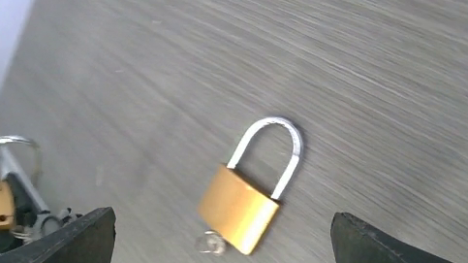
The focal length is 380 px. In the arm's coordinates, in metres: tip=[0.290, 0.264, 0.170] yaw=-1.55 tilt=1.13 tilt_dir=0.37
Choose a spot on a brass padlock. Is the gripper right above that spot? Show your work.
Brass padlock: pixel (238, 213)
Where the gripper would land: (347, 224)
Gap right in the picture ≈ -0.083 m
Gap up in the picture ≈ 0.009 m
Picture right, in the arm's axes = (cos(yaw), sin(yaw)) = (cos(-1.55), sin(-1.55)) = (0.021, -1.000)
Picture up, in the arm's axes = (-sin(yaw), cos(yaw)) = (1.000, 0.021)
Move = gap right · picture right + gap up · picture up = -0.083 · (0.021, -1.000) + 0.009 · (1.000, 0.021) = (0.007, 0.083) m
New position = tip + move = (0.290, 0.264) + (0.007, 0.083) = (0.297, 0.347) m
Length of the move = √(0.007² + 0.083²) = 0.083 m
Lined up (within 0.02 m)? 0.083 ≥ 0.02, so no
